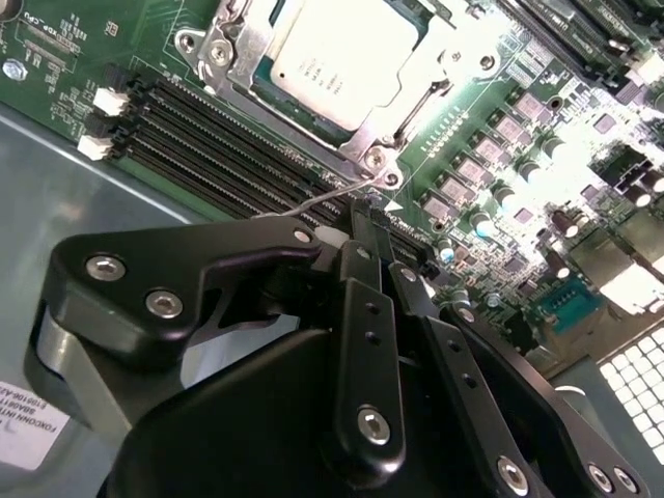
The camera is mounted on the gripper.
Identify whichever of the point at [552, 218] and the cpu cover @ [389, 109] lies farther from the camera.
Answer:
point at [552, 218]
Identify whichever of the point at [478, 433] and the point at [625, 245] lies farther from the camera.
Answer:
point at [625, 245]
Identify whichever of the point at [131, 219] and the point at [610, 50] lies farther from the camera.
Answer:
point at [131, 219]
Identify whichever of the point at [322, 233] and the point at [195, 184] lies farther from the camera.
Answer:
point at [195, 184]
Estimate how far the cpu cover @ [389, 109] lies from the point at [195, 184] in the physical scene. Report lengths in inches. Number only.
Answer:
3.4
how far is it the point at [552, 218] to the point at [322, 233]
Report lengths in inches. Number only.
Answer:
4.4
